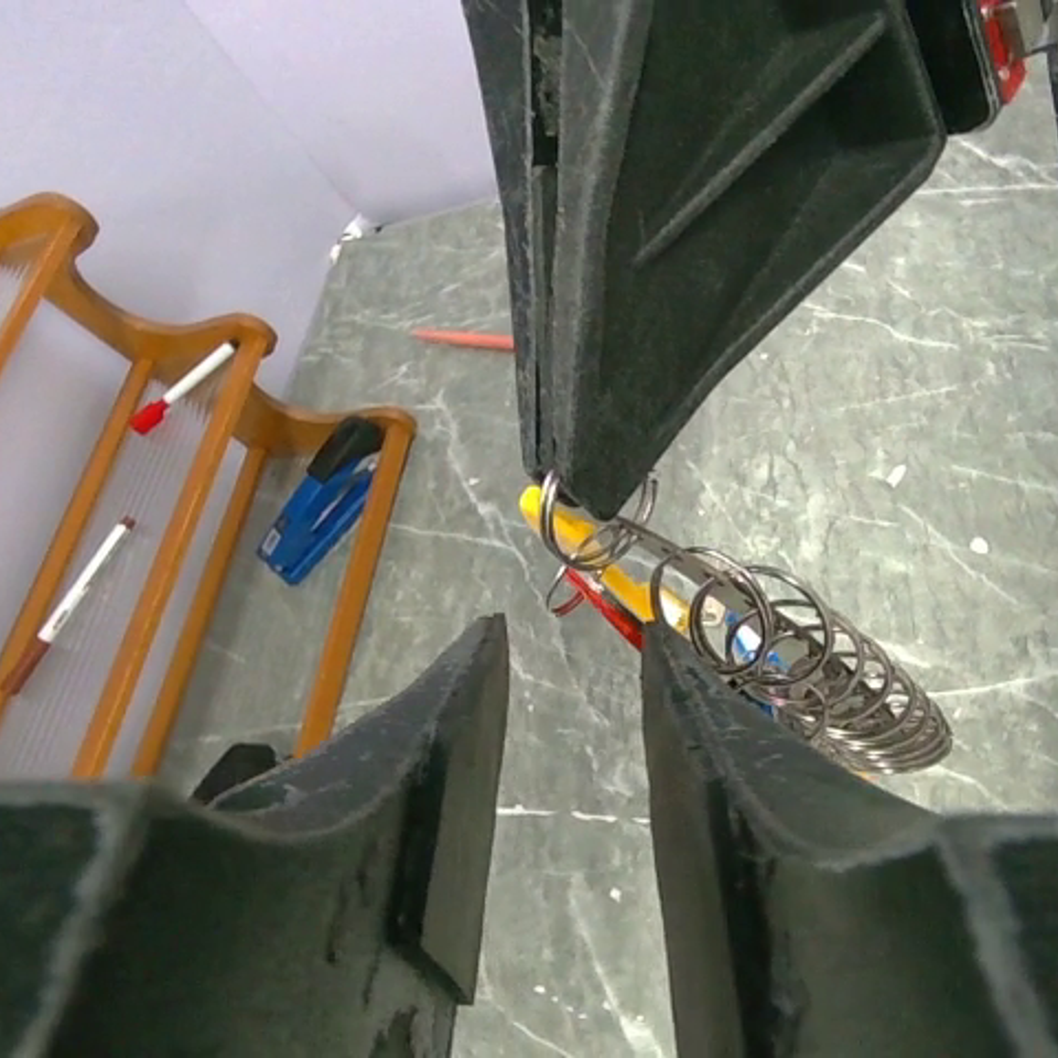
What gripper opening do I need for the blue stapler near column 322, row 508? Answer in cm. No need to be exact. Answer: Approx. 5cm
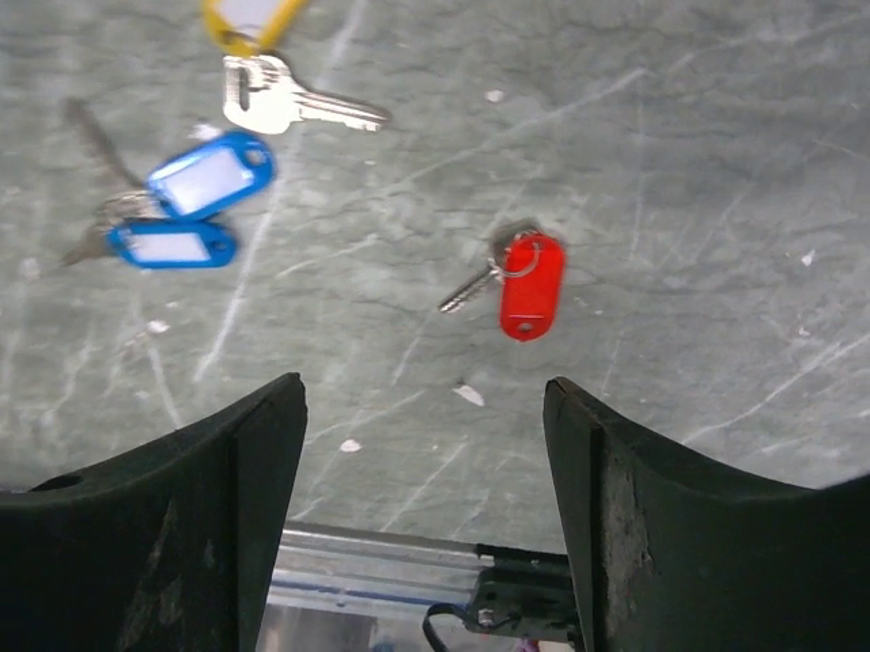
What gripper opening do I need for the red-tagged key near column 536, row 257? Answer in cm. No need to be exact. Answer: Approx. 2cm
